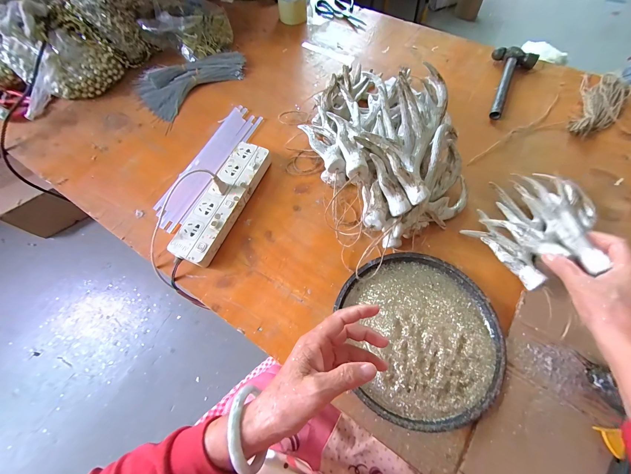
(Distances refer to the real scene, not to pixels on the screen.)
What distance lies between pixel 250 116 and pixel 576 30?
8.214 feet

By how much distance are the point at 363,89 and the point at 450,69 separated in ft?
0.963

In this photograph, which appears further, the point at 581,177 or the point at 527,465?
the point at 581,177

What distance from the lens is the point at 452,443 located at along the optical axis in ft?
1.109

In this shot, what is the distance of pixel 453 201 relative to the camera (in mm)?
490

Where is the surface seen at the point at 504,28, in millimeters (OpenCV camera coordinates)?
(1362, -1502, 1934)

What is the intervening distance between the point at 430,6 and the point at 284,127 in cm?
213.7

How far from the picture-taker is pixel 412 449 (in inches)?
13.26

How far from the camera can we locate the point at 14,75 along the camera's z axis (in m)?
0.654

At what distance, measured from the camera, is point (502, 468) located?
0.321m

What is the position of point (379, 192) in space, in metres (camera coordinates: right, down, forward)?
(0.095, -0.066, 0.402)

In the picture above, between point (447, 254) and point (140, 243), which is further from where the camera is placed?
point (140, 243)

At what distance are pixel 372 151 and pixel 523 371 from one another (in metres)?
0.366

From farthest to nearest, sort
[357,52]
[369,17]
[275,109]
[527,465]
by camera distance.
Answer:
[369,17] > [357,52] > [275,109] > [527,465]

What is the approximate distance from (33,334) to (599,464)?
1629 millimetres

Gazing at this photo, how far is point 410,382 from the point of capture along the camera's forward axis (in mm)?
364

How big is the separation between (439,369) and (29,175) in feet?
4.981

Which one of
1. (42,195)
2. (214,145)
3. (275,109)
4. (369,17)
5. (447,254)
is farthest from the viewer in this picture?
(42,195)

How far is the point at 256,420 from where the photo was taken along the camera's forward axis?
234mm

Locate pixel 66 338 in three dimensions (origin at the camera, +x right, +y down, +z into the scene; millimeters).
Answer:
(-951, 389, 1022)

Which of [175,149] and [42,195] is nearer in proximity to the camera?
[175,149]

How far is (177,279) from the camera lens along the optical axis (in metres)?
0.453

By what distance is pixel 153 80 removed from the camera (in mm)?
659
